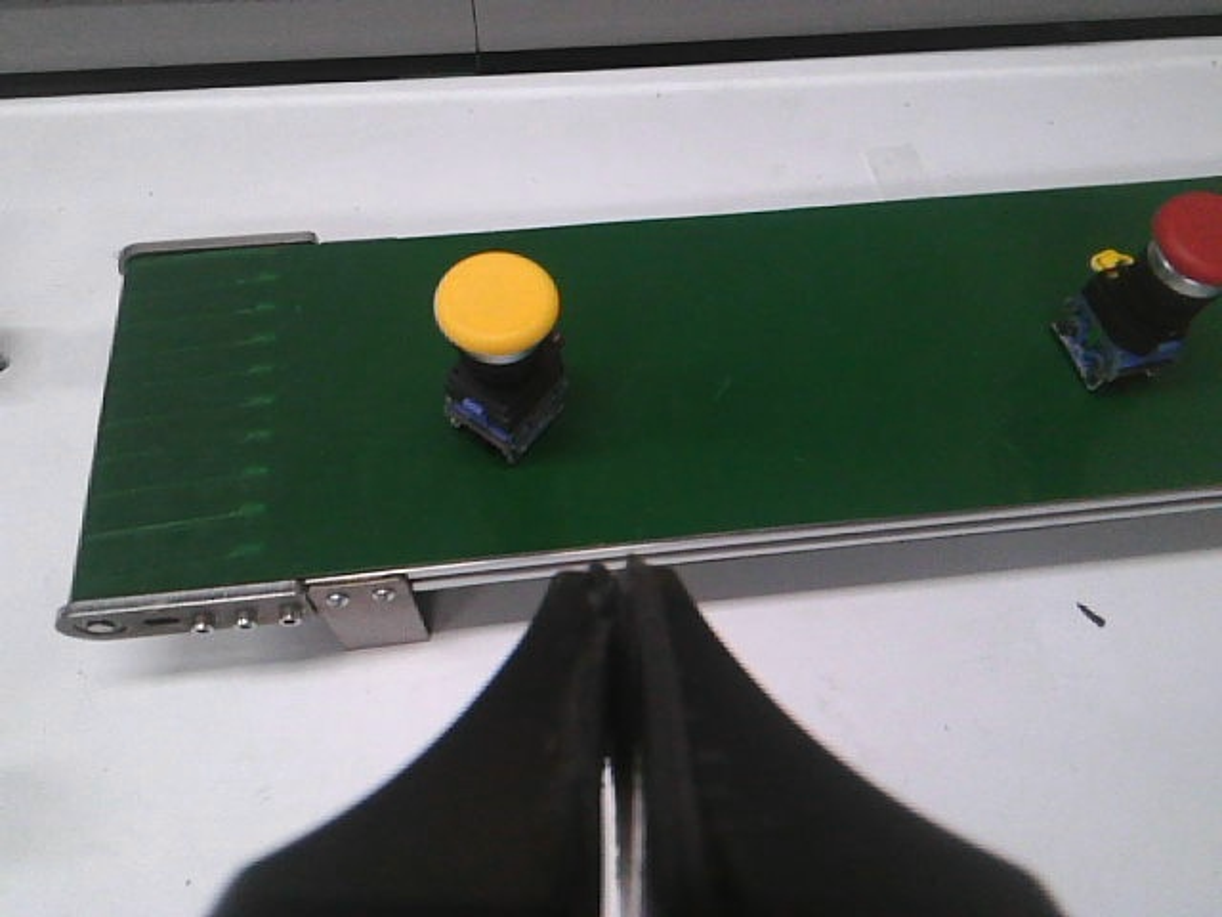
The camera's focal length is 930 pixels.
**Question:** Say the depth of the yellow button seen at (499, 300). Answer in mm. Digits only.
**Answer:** 289

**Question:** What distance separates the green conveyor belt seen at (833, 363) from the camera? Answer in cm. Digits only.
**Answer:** 36.7

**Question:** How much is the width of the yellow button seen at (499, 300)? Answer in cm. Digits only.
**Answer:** 3.8

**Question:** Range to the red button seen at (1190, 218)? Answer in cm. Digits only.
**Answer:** 32.3

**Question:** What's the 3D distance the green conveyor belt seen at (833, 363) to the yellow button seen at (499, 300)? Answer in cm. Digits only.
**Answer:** 14.5

